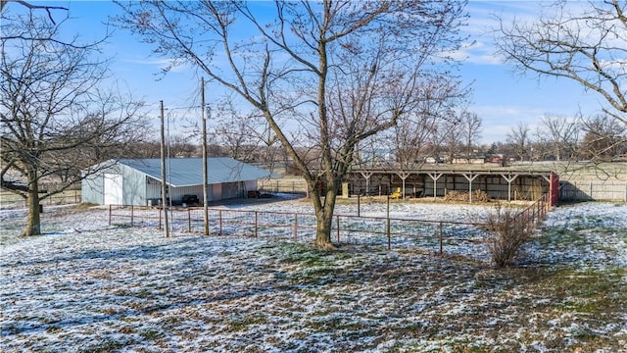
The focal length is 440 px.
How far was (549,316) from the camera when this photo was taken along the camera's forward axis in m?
7.79

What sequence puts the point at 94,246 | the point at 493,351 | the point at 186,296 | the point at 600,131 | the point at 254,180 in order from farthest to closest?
the point at 254,180 > the point at 94,246 > the point at 186,296 > the point at 600,131 > the point at 493,351

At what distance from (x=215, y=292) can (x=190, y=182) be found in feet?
74.4

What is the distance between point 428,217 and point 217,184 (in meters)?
19.1

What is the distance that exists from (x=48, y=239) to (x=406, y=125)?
14612 mm

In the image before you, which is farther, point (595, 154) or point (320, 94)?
point (320, 94)

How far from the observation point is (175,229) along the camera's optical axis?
19.4 m

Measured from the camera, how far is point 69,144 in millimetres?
6375

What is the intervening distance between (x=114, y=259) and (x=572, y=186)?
31.4m

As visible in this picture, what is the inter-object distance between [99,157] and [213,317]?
3.77 m

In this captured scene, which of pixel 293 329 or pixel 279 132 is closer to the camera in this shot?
pixel 293 329

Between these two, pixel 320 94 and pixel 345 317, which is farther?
pixel 320 94

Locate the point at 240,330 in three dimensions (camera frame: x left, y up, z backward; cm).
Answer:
(122, -258, -734)

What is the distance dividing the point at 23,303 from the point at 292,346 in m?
6.25

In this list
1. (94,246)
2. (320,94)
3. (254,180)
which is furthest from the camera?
(254,180)

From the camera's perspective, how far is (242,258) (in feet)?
42.7

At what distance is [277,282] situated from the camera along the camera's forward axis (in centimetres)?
1037

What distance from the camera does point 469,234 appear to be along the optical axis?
16.8m

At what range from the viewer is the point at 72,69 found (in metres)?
6.76

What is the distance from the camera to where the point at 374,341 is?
6766 millimetres

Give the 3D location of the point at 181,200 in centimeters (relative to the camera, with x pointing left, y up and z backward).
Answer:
(969, -177, -3231)

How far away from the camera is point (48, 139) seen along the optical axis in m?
6.13

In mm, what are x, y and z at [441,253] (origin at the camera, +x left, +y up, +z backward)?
(-3849, -2315, -13227)
